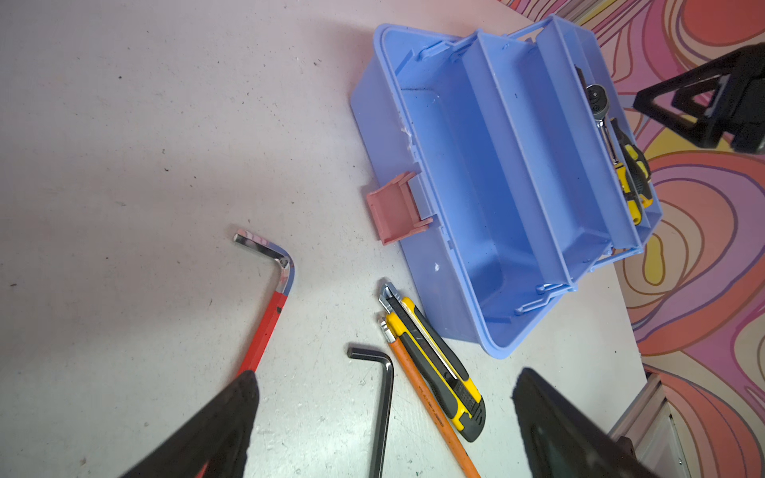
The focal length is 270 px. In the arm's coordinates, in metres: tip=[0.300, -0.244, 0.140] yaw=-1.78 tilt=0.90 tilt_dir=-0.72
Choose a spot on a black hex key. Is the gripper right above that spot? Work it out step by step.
Black hex key: pixel (385, 397)
Spot straight below the gripper: (291, 352)
Offset right in the image ≈ 0.078 m
Offset up in the image ≈ -0.037 m
Image right, in the arm's axes = (cos(yaw), sin(yaw)) = (cos(-1.78), sin(-1.78)) = (-0.208, -0.978)
Image up, in the arm's axes = (-sin(yaw), cos(yaw)) = (0.978, -0.208)
Move = offset right × image right + offset up × image up = 0.078 × (-0.208, -0.978) + (-0.037) × (0.978, -0.208) = (-0.052, -0.069) m
Goal = tip + move = (0.300, -0.244) + (-0.052, -0.069) = (0.248, -0.313) m
Length of the move = √((-0.052)² + (-0.069)²) = 0.086 m
Lined up (within 0.02 m)? 0.086 ≥ 0.02, so no
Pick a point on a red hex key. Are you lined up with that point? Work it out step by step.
Red hex key: pixel (269, 315)
Spot straight below the gripper: (291, 352)
Offset right in the image ≈ -0.020 m
Offset up in the image ≈ 0.024 m
Image right, in the arm's axes = (cos(yaw), sin(yaw)) = (cos(-1.78), sin(-1.78)) = (-0.208, -0.978)
Image up, in the arm's axes = (-sin(yaw), cos(yaw)) = (0.978, -0.208)
Move = offset right × image right + offset up × image up = -0.020 × (-0.208, -0.978) + 0.024 × (0.978, -0.208) = (0.028, 0.015) m
Goal = tip + move = (0.300, -0.244) + (0.028, 0.015) = (0.328, -0.229) m
Length of the move = √(0.028² + 0.015²) = 0.032 m
Lined up (within 0.02 m)? 0.032 ≥ 0.02, so no
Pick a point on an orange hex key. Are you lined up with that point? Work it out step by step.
Orange hex key: pixel (430, 409)
Spot straight below the gripper: (291, 352)
Offset right in the image ≈ 0.126 m
Offset up in the image ≈ -0.052 m
Image right, in the arm's axes = (cos(yaw), sin(yaw)) = (cos(-1.78), sin(-1.78)) = (-0.208, -0.978)
Image up, in the arm's axes = (-sin(yaw), cos(yaw)) = (0.978, -0.208)
Move = offset right × image right + offset up × image up = 0.126 × (-0.208, -0.978) + (-0.052) × (0.978, -0.208) = (-0.077, -0.112) m
Goal = tip + move = (0.300, -0.244) + (-0.077, -0.112) = (0.223, -0.356) m
Length of the move = √((-0.077)² + (-0.112)²) = 0.136 m
Lined up (within 0.02 m)? 0.136 ≥ 0.02, so no
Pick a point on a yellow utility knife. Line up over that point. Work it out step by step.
Yellow utility knife: pixel (434, 363)
Spot straight below the gripper: (291, 352)
Offset right in the image ≈ 0.127 m
Offset up in the image ≈ -0.015 m
Image right, in the arm's axes = (cos(yaw), sin(yaw)) = (cos(-1.78), sin(-1.78)) = (-0.208, -0.978)
Image up, in the arm's axes = (-sin(yaw), cos(yaw)) = (0.978, -0.208)
Move = offset right × image right + offset up × image up = 0.127 × (-0.208, -0.978) + (-0.015) × (0.978, -0.208) = (-0.041, -0.121) m
Goal = tip + move = (0.300, -0.244) + (-0.041, -0.121) = (0.259, -0.365) m
Length of the move = √((-0.041)² + (-0.121)²) = 0.128 m
Already lined up (within 0.02 m)? 0.128 ≥ 0.02, so no
